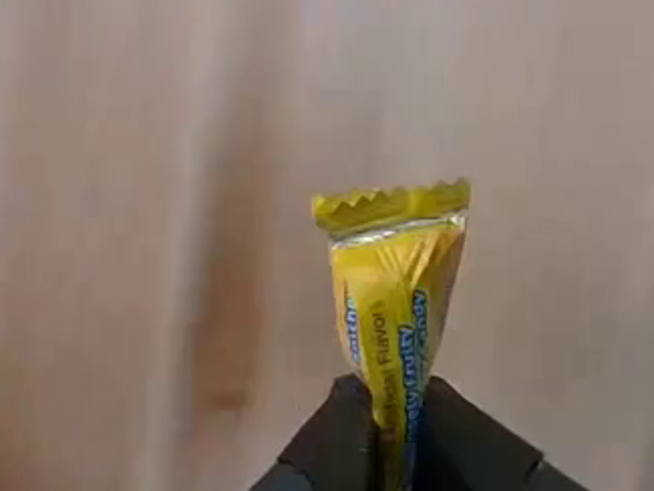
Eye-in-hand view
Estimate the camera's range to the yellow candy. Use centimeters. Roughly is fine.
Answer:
9
